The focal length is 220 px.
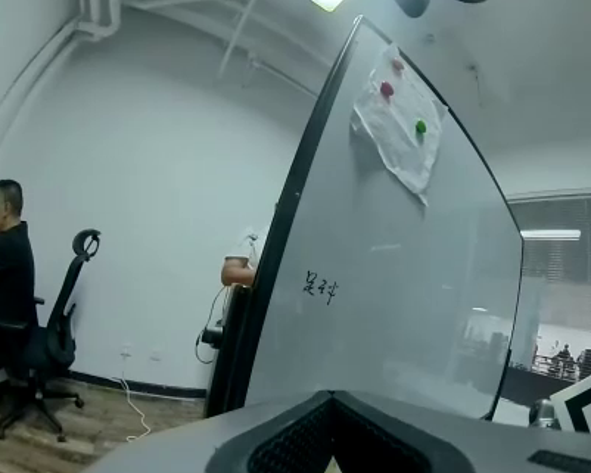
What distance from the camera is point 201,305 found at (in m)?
1.672

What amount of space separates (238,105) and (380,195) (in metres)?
2.151

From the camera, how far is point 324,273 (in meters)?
0.258

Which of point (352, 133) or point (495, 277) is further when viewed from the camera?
point (495, 277)

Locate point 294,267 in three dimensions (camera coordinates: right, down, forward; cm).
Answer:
(-0.2, 3.3, 24.2)

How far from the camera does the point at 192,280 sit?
1670 mm

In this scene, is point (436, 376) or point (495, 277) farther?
point (495, 277)

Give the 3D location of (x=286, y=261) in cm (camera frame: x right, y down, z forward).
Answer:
(-1.0, 2.7, 23.9)

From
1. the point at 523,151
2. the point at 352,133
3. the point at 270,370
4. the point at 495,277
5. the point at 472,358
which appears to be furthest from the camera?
the point at 523,151

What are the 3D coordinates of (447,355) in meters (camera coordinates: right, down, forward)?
(0.338, 0.259, 0.376)

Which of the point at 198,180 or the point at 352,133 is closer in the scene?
the point at 352,133

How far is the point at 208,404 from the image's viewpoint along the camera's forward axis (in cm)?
18.0

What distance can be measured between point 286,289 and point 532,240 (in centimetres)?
197.1

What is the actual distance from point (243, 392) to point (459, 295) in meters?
0.479

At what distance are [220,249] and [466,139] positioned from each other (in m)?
1.722

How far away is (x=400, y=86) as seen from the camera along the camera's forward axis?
36.2 cm

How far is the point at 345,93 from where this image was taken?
0.996ft

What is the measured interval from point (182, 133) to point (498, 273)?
2215 mm

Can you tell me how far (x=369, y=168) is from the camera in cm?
30.6

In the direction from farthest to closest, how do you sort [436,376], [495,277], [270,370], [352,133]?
[495,277]
[436,376]
[352,133]
[270,370]

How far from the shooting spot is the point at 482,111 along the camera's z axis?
71.64 inches

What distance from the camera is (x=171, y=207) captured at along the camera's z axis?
5.471ft

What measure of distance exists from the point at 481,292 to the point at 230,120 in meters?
2.189
